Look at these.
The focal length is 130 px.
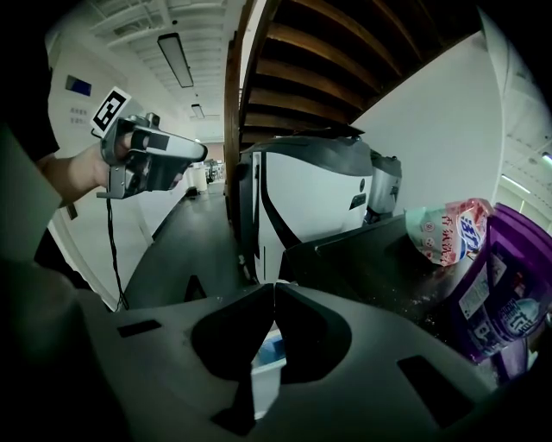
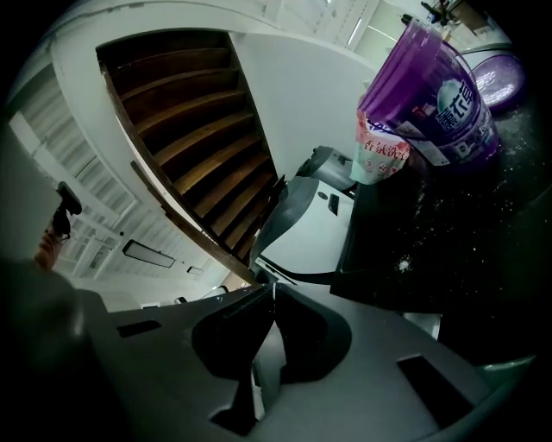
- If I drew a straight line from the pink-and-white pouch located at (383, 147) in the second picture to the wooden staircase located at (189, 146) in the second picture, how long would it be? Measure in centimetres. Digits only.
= 118.4
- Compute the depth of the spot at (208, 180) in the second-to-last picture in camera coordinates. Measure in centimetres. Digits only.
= 413.2
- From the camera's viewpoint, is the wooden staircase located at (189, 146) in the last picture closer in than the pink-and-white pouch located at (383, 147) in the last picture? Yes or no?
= No.
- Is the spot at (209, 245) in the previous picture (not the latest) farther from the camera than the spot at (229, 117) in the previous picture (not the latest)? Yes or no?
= Yes.
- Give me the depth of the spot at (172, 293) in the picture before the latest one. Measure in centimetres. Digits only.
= 83.0
